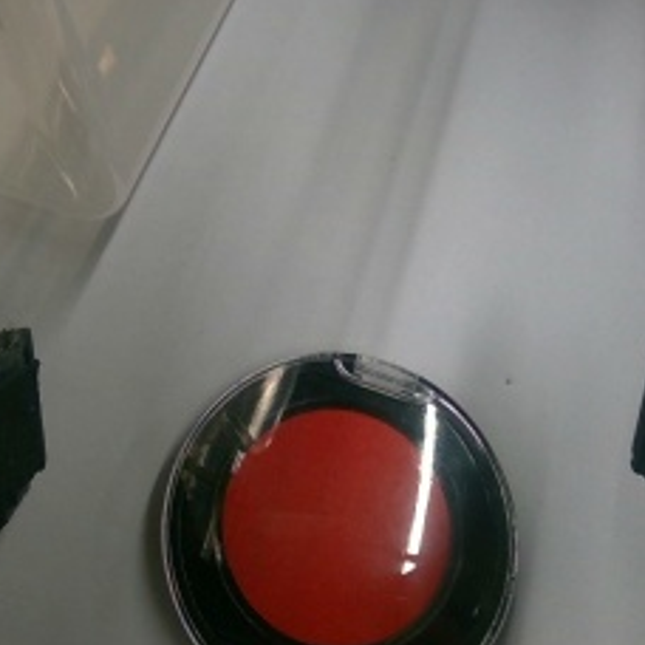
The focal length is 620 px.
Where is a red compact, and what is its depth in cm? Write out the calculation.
Location: (338, 536)
Endpoints: (168, 502), (507, 502)
Size in pixels = 507 - 168 = 339 px
Physical size ~ 6.2 cm
Depth = focal length * physical size / size in pixels = 620 * 6.2 / 339 = 11.3 cm
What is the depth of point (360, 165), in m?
0.151
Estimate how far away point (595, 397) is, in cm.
12.9
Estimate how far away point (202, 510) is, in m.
0.109
